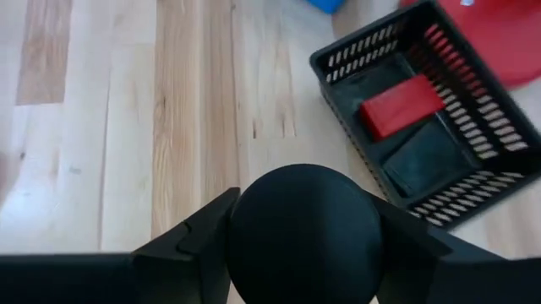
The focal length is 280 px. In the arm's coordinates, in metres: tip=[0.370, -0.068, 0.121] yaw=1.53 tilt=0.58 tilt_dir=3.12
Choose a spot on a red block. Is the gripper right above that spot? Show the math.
Red block: pixel (410, 101)
Where the gripper would land: (297, 200)
Offset right in the picture: about 0.106 m
Offset up in the picture: about 0.088 m
Picture right, in the arm's axes = (cos(yaw), sin(yaw)) = (cos(1.53), sin(1.53)) = (0.041, 0.999)
Picture up, in the arm's axes = (-sin(yaw), cos(yaw)) = (-0.999, 0.041)
Move = offset right * picture right + offset up * picture up = 0.106 * (0.041, 0.999) + 0.088 * (-0.999, 0.041) = (-0.084, 0.110) m
Target = tip + move = (0.370, -0.068) + (-0.084, 0.110) = (0.286, 0.042) m
Distance to move = sqrt((-0.084)^2 + 0.110^2) = 0.138 m
Lined up (within 0.02 m)? 0.138 >= 0.02, so no
